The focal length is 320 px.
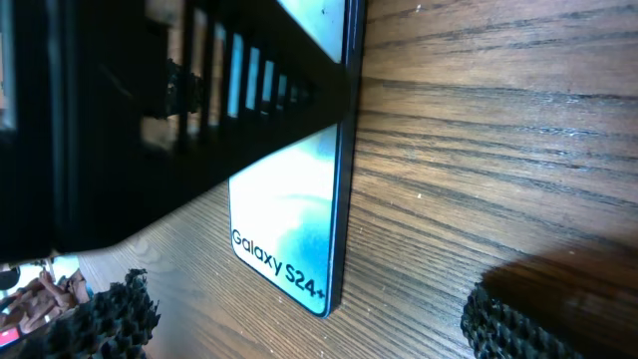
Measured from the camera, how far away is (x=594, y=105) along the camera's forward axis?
0.071 meters

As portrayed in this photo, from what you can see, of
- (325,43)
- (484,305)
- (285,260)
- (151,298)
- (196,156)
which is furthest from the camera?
(151,298)

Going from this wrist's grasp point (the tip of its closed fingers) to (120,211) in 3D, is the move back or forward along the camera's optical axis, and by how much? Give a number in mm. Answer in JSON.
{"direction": "back", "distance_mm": 40}

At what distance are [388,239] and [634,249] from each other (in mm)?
64

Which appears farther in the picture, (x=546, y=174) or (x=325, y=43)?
(x=325, y=43)

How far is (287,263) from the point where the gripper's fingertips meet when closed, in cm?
6.2

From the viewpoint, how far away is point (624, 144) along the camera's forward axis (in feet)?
0.228

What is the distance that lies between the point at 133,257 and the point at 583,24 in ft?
1.412

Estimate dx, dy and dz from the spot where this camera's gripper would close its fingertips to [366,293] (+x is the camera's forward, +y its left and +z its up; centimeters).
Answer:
(3.5, -2.0, -1.2)

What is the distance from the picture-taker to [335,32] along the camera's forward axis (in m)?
0.111

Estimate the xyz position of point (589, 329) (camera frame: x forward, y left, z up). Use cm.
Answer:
(8.0, -6.8, -3.8)

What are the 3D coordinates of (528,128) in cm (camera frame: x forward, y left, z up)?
(8.1, -5.4, 1.3)

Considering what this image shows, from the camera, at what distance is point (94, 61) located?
0.156 ft

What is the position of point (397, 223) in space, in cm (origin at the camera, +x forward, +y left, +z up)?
(11.3, -2.8, -1.6)

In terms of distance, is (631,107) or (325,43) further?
(325,43)

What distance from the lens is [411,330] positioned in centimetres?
11.8

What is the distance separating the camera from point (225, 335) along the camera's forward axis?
0.767 feet

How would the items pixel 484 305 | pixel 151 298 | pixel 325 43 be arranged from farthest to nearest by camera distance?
pixel 151 298
pixel 325 43
pixel 484 305

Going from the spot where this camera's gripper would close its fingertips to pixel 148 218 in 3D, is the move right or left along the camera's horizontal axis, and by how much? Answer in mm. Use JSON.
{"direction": "left", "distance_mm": 30}

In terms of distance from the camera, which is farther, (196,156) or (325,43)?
(325,43)

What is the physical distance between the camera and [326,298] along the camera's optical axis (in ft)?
0.460

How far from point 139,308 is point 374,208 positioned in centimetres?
8.0

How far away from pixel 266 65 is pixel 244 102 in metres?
0.012

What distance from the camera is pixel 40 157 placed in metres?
0.052

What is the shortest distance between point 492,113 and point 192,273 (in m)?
0.240

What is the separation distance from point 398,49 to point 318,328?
128 millimetres

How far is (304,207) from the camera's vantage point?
0.139 metres
